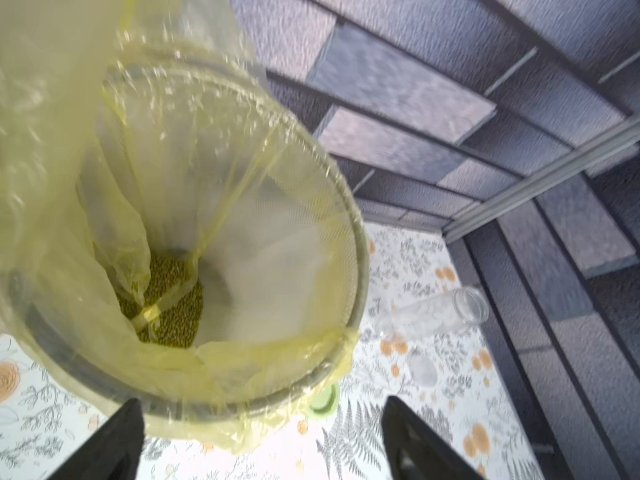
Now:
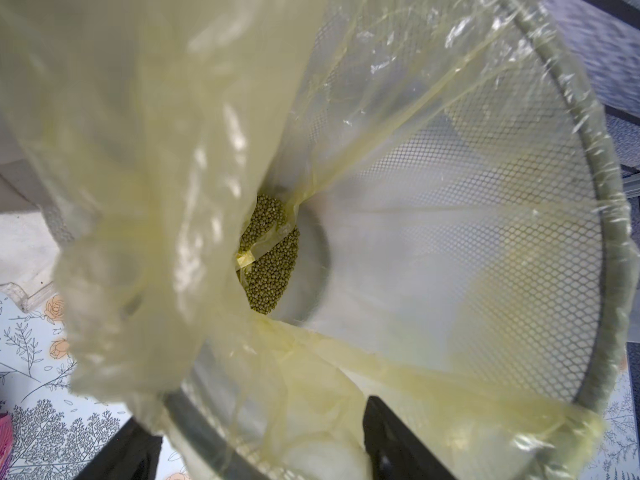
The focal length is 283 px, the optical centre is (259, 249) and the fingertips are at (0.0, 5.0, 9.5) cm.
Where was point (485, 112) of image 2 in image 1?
[288, 172]
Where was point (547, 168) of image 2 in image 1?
[325, 198]
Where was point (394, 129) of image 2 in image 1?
[242, 190]
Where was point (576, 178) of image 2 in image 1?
[337, 201]
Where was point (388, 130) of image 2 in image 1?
[238, 191]
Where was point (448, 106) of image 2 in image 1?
[269, 171]
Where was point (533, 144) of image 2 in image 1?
[315, 186]
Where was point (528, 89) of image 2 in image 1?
[301, 156]
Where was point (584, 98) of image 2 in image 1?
[325, 158]
